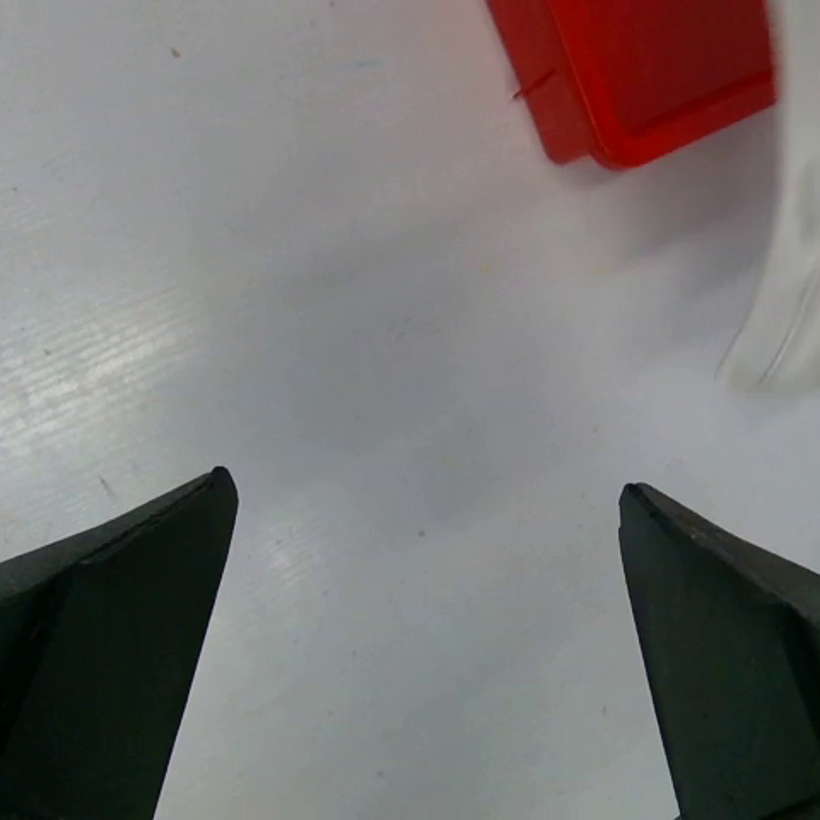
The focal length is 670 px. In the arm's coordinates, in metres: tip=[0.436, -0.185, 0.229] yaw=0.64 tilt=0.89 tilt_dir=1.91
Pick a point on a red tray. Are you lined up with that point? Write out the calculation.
Red tray: at (627, 81)
Spot straight below the gripper: (302, 428)
Error right in the picture ≈ 0.190 m
Error up in the picture ≈ 0.206 m
Picture right, in the arm's axes = (cos(yaw), sin(yaw)) = (cos(0.64), sin(0.64)) = (0.802, 0.597)
Picture up, in the arm's axes = (-sin(yaw), cos(yaw)) = (-0.597, 0.802)
Move = error right · picture right + error up · picture up = 0.190 · (0.802, 0.597) + 0.206 · (-0.597, 0.802) = (0.029, 0.279) m
Goal = tip + move = (0.436, -0.185) + (0.029, 0.279) = (0.465, 0.094) m
Length of the move = √(0.029² + 0.279²) = 0.281 m
Lined up (within 0.02 m)? 0.281 ≥ 0.02, so no
